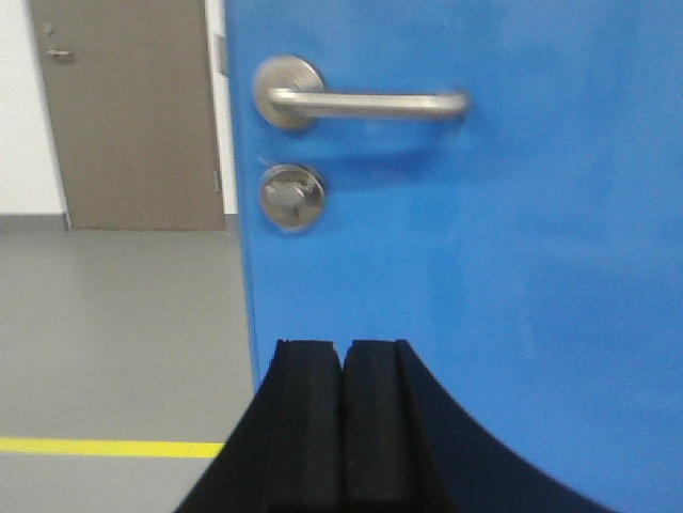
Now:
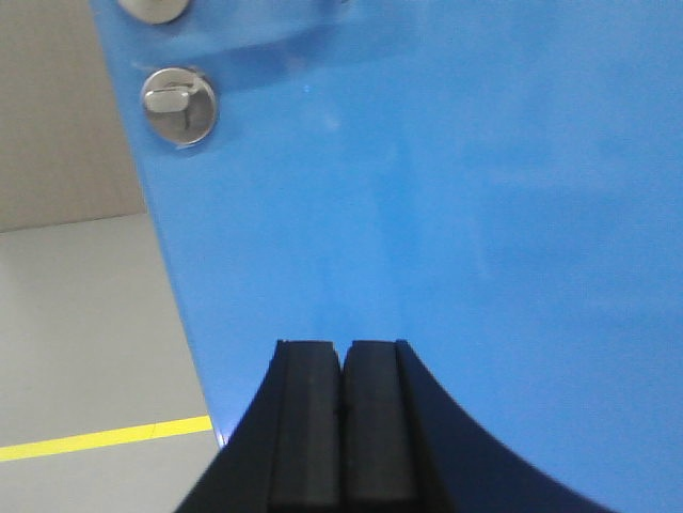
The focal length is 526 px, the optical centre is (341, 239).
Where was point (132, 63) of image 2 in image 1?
[258, 157]
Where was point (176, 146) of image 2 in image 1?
[281, 229]
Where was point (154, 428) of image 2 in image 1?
[190, 446]
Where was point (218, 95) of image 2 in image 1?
[326, 193]
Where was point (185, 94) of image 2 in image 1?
[299, 191]
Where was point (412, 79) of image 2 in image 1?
[500, 201]
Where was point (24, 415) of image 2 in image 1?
[73, 411]
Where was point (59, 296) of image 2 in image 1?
[121, 300]
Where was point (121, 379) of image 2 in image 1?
[166, 392]
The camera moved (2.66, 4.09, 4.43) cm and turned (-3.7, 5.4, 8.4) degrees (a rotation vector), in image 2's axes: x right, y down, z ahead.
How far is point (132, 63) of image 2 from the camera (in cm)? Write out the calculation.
Match in image 1: (258, 157)
Lens distortion: small
Without the rotation = (258, 157) rotated by (3.7, -5.4, -8.4) degrees = (191, 137)
Shift in y = 137 - 63 = 74 px
Pixels from centre = 137 - 239 = -102 px
Depth = (focal length × move down - pixels from centre × move ahead) / shift = (526 × 4.09 - (-102) × 4.43) / 74 = (2151.34 - (-451.86)) / 74 = 2603.2 / 74 = 35.2 cm
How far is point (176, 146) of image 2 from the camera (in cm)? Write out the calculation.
Match in image 1: (281, 229)
Lens distortion: small
Without the rotation = (281, 229) rotated by (3.7, -5.4, -8.4) degrees = (227, 207)
Shift in y = 207 - 146 = 61 px
Pixels from centre = 207 - 239 = -32 px
Depth = (focal length × move down - pixels from centre × move ahead) / shift = (526 × 4.09 - (-32) × 4.43) / 61 = (2151.34 - (-141.76)) / 61 = 2293.1 / 61 = 37.6 cm
